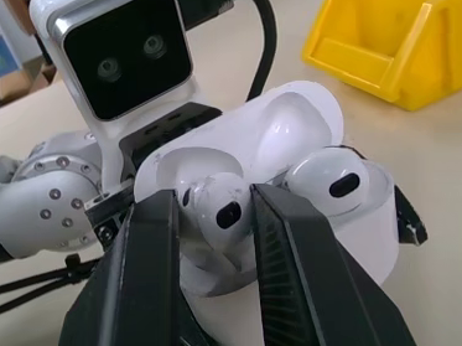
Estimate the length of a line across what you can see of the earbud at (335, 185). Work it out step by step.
Actual span ≈ 1.5 cm
Endpoints: (307, 157), (356, 206)
Span in pixels = √((356 - 307)² + (206 - 157)²) = 69 px
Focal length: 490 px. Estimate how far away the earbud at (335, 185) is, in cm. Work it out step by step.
Depth = focal length · actual span / span in pixels = 490 · 1.5 / 69 = 10.7 cm
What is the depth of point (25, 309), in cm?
30.5
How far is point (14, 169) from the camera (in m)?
0.26
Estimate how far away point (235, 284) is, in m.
0.10
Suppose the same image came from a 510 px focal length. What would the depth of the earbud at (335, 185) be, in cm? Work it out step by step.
Depth = focal length · actual span / span in pixels = 510 · 1.5 / 69 = 11.1 cm
